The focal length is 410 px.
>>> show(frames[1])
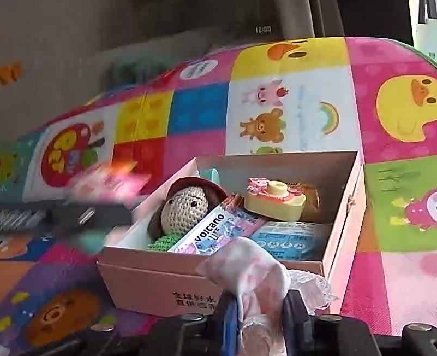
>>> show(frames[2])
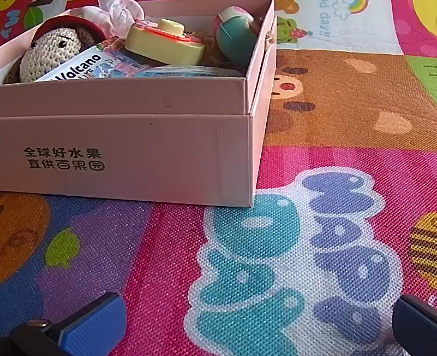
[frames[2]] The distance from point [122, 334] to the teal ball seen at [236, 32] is 0.217 m.
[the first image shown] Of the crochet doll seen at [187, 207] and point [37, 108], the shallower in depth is the crochet doll seen at [187, 207].
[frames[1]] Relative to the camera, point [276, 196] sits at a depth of 0.365 m.
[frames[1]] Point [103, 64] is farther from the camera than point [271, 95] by 0.769 m.
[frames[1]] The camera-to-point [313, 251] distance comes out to 0.299 m.
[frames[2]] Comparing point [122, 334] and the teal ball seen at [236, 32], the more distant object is the teal ball seen at [236, 32].
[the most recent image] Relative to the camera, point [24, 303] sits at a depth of 0.161 m.
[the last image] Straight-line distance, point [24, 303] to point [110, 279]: 0.042 m.
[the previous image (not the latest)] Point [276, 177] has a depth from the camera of 0.453 m.
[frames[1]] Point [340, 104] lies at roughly 0.586 m from the camera.
